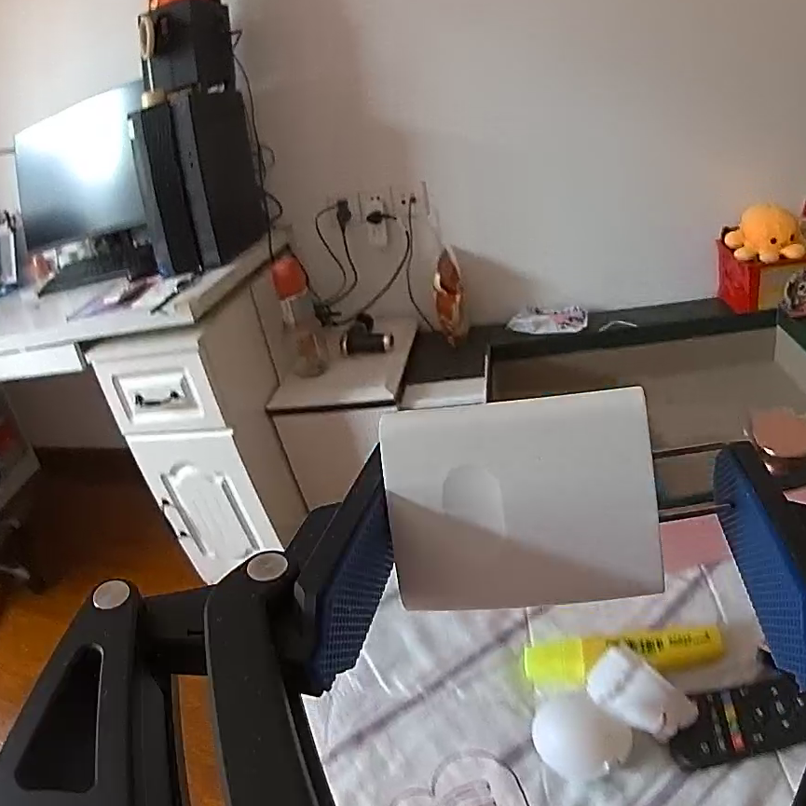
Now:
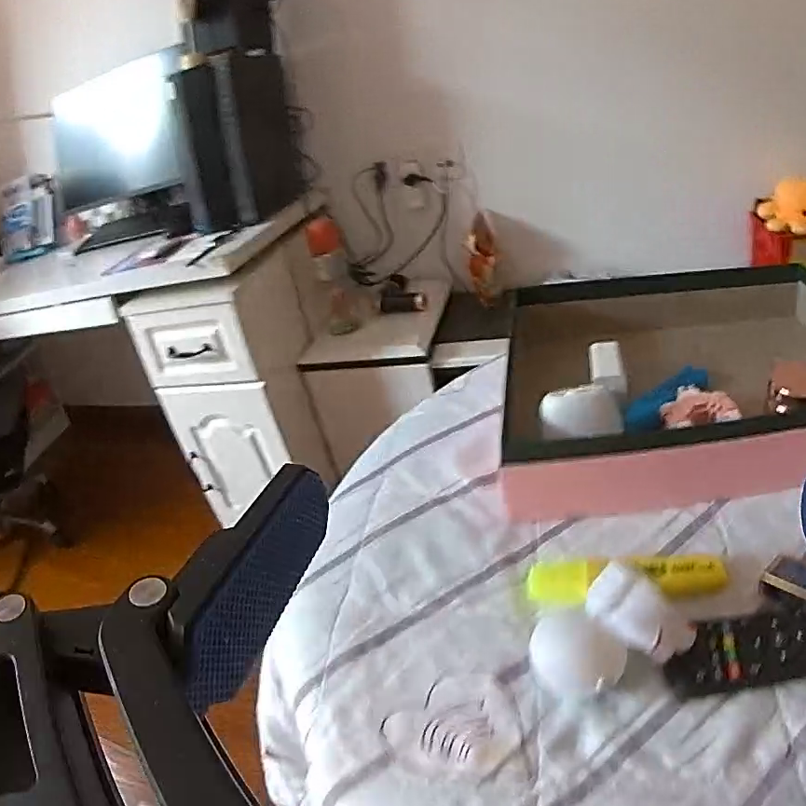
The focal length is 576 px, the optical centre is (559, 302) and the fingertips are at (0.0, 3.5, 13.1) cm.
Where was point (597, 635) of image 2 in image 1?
[601, 719]
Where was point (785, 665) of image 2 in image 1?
[787, 732]
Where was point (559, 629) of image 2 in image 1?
[560, 712]
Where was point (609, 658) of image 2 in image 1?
[614, 740]
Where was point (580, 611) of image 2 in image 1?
[580, 695]
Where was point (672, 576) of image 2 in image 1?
[669, 650]
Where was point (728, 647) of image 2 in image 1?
[729, 718]
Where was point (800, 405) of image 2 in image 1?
[789, 466]
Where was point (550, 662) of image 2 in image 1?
[554, 746]
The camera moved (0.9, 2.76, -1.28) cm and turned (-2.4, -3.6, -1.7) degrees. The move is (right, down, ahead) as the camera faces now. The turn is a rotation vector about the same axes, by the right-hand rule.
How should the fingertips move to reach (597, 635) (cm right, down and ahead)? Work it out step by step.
Match in image 1: (601, 719)
Lens distortion: too large to triangulate
Depth by eye ~ 21.3 cm
Right of the camera ~ 1.6 cm
Down from the camera ~ 14.0 cm
Offset = (right, down, depth) - fingertips = (1.6, 14.0, 21.3) - (0.0, 3.5, 13.1) = (1.6, 10.5, 8.2) cm
Between the fingers? no
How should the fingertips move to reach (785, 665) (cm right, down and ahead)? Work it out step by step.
Match in image 1: (787, 732)
Lens distortion: too large to triangulate
Depth by eye ~ 20.5 cm
Right of the camera ~ 10.1 cm
Down from the camera ~ 16.2 cm
Offset = (right, down, depth) - fingertips = (10.1, 16.2, 20.5) - (0.0, 3.5, 13.1) = (10.1, 12.7, 7.4) cm
Between the fingers? no
